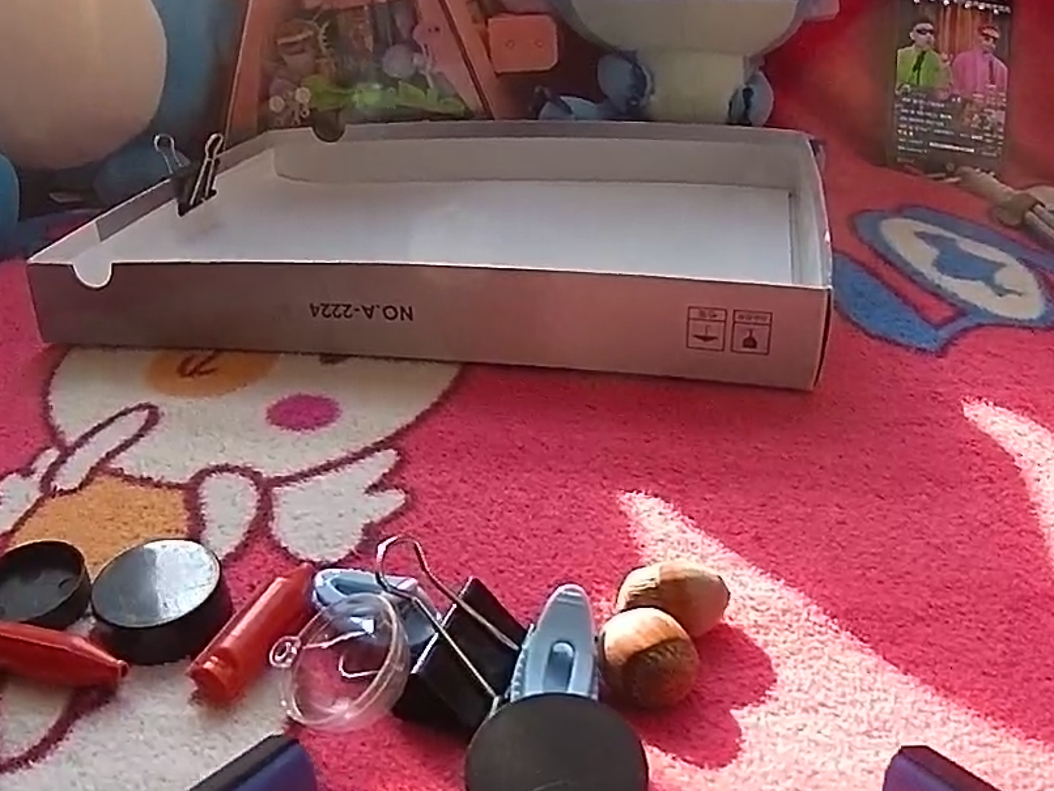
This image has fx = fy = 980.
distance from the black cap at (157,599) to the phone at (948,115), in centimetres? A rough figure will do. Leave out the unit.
53
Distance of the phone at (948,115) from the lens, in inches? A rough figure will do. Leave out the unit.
21
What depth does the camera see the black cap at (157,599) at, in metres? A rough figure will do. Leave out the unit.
0.20
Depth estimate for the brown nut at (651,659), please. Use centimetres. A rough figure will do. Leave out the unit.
19
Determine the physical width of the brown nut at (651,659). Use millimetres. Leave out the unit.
20
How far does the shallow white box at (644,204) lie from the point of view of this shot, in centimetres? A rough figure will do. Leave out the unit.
46
